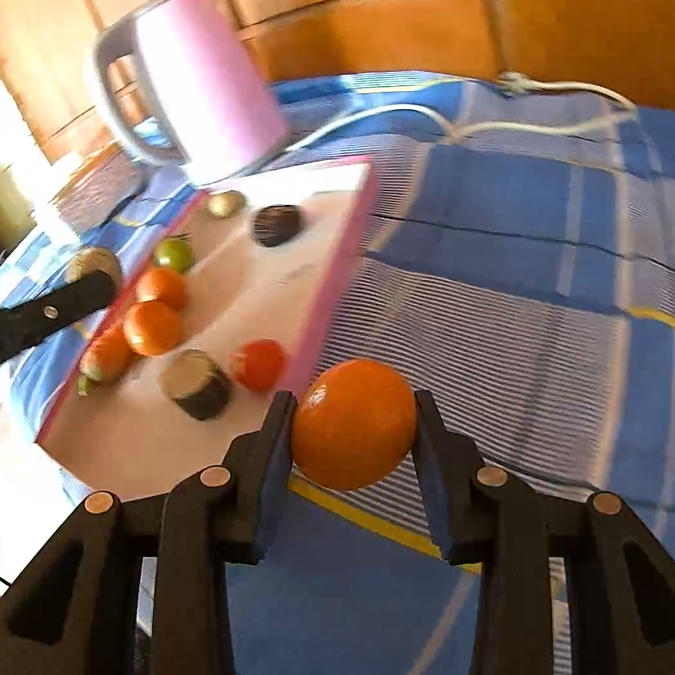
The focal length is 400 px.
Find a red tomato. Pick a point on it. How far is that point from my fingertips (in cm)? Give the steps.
Where the fingertips would meet: pixel (355, 404), depth: about 12.9 cm
Red tomato: pixel (261, 363), depth: about 20.5 cm
Forward = object depth - fingertip depth = 20.5 - 12.9 = 7.6 cm
Right of the fingertips: about -4.9 cm
Down from the fingertips: about 0.0 cm
Straight-line distance = sqrt(forward^2 + right^2 + down^2) = sqrt(7.6^2 + (-4.9)^2 + 0.0^2) = 9.0 cm
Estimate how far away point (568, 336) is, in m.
0.194
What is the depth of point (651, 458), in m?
0.131
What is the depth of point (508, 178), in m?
0.291
